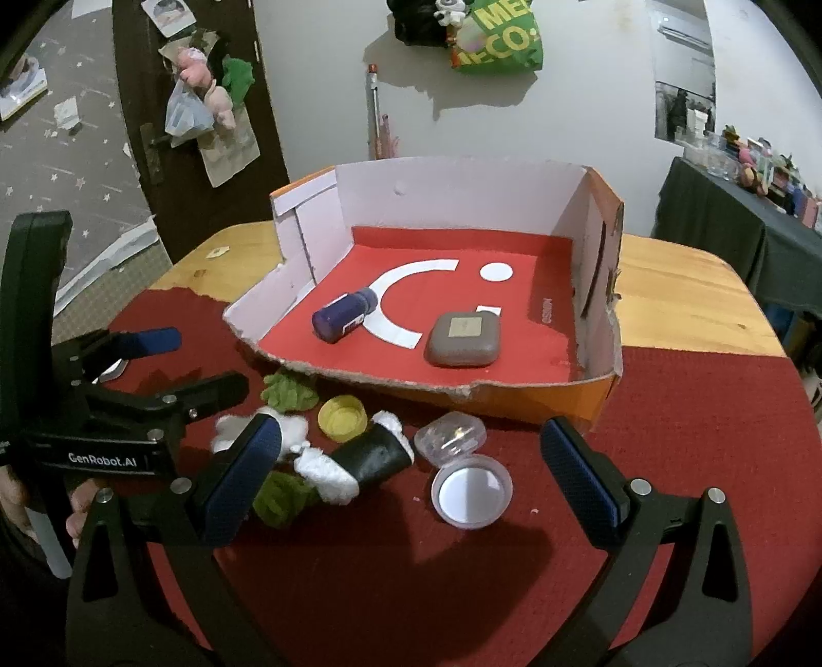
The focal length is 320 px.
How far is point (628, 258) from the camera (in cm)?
31.1
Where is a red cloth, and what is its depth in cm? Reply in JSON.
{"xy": [375, 582], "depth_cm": 11.8}
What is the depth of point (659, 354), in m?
0.194
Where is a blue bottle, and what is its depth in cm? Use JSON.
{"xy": [347, 311], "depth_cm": 24.5}
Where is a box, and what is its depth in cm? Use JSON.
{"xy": [415, 230], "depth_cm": 34.4}
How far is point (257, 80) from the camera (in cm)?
109.0
